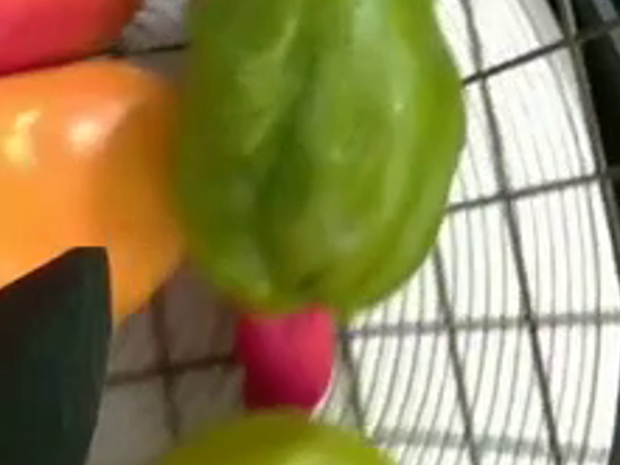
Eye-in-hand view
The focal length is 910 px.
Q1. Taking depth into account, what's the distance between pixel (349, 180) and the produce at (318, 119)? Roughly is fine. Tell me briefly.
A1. Best guess: 13 mm.

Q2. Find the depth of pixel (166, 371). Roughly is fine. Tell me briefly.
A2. 240 mm or so.

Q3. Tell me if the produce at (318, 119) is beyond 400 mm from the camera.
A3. no

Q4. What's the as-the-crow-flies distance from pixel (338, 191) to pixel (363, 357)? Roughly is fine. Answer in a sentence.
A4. My estimate is 102 mm.

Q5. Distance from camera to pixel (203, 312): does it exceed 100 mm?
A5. yes

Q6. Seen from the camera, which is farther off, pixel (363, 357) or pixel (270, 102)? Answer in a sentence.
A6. Pixel (363, 357) lies farther out.

